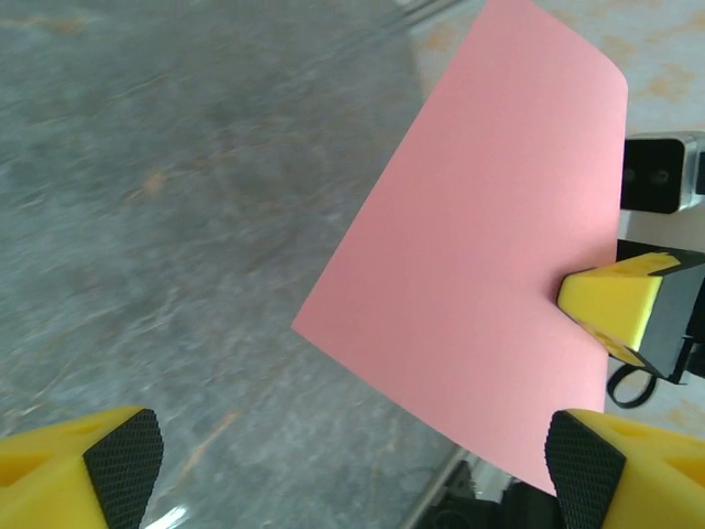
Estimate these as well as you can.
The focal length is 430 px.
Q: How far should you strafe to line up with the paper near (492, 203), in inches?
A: right 2.4
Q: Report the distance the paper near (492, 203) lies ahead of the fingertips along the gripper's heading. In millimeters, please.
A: 112
